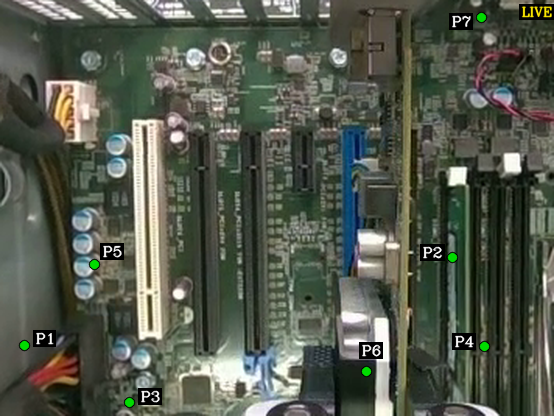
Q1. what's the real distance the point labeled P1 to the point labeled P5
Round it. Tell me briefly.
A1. Around 4 cm, point to point.

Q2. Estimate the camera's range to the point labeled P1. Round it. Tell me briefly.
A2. 24 cm from the camera.

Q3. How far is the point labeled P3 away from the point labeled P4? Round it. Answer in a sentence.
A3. It comes to 15 cm.

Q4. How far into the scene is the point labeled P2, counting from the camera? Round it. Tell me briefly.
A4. 24 cm, roughly.

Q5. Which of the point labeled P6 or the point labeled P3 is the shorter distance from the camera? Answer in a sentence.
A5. Pretty sure it's the point labeled P6.

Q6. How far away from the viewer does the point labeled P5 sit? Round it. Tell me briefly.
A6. Somewhere near 26 cm.

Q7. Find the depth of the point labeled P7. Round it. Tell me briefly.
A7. About 24 cm.

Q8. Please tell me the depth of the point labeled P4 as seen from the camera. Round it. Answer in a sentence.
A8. It's 25 cm away.

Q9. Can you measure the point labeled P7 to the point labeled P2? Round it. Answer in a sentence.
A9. It's about 10 cm.

